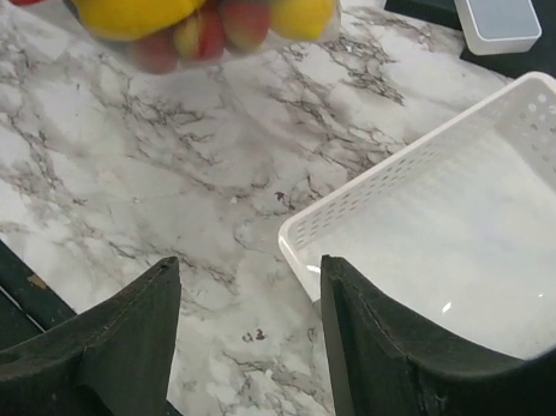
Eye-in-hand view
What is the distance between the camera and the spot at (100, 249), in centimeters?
44.6 centimeters
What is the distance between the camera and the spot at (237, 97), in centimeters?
50.8 centimeters
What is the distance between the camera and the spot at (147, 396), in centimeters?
10.7 centimeters
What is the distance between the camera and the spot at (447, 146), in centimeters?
45.4 centimeters
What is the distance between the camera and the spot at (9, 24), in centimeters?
53.7 centimeters
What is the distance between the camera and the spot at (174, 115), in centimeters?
49.9 centimeters
